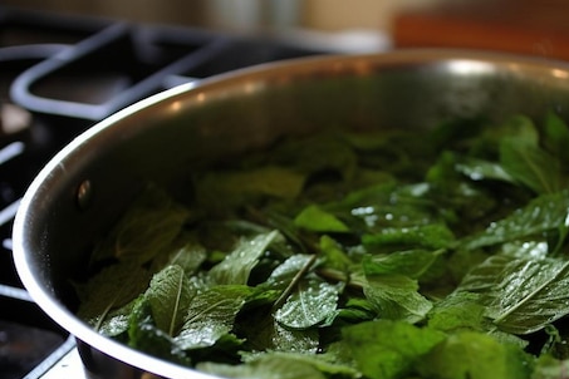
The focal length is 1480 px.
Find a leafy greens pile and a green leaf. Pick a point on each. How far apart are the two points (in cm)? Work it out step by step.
Leafy greens pile: at (411, 260), depth ≈ 55.6 cm
Green leaf: at (271, 372), depth ≈ 46.0 cm
Gap across the image ≈ 5.7 cm
Depth gap = 55.6 - 46.0 = 9.6 cm
Total distance = √(gap across the image² + depth gap²) = √(5.7² + 9.6²) = 11.2 cm
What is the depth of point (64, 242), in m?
0.561
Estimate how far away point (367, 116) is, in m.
0.673
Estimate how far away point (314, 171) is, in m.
0.647
